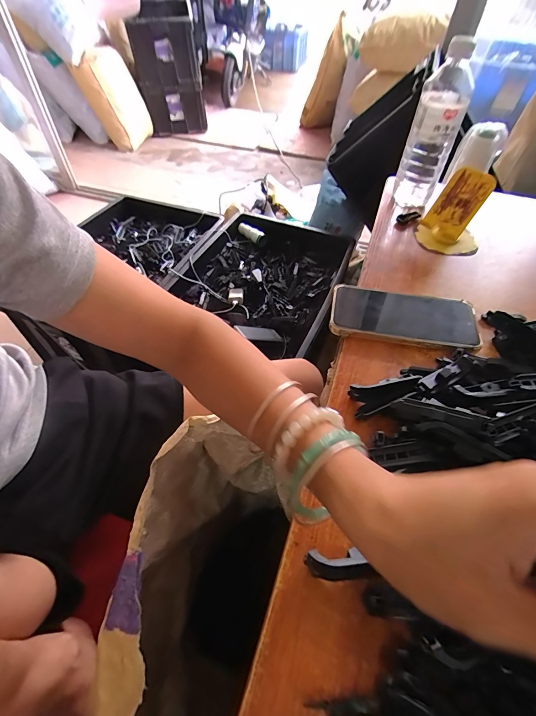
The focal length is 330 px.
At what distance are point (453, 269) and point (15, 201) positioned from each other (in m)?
0.51

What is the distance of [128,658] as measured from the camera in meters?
0.23

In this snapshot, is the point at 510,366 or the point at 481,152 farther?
the point at 481,152

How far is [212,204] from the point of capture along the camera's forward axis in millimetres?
1968

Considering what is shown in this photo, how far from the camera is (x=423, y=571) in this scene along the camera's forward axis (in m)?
0.13

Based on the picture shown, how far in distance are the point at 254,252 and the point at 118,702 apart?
3.303 feet

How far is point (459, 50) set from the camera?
450 mm

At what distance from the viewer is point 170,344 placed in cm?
25.5

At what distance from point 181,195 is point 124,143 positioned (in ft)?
2.15

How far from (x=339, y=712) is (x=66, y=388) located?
13.83 inches

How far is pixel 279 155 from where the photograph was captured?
2233 millimetres

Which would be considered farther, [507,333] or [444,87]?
[444,87]

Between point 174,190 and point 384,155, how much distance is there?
1569mm

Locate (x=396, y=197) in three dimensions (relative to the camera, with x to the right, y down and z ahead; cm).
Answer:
(23.5, -29.5, 61.4)

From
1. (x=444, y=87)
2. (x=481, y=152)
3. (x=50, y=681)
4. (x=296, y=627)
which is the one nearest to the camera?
(x=296, y=627)

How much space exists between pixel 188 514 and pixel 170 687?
19.2 cm

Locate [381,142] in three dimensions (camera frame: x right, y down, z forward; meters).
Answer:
(0.270, -0.508, 0.791)

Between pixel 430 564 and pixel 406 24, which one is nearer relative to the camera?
pixel 430 564

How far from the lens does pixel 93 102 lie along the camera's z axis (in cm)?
215.5

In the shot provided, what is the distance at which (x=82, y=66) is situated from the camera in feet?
6.72

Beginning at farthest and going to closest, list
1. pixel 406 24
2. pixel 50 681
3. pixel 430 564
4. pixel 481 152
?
pixel 406 24 > pixel 481 152 > pixel 50 681 > pixel 430 564

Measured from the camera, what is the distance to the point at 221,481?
43.9 cm

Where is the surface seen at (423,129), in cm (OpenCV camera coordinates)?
(23.5, -34.5, 50.5)
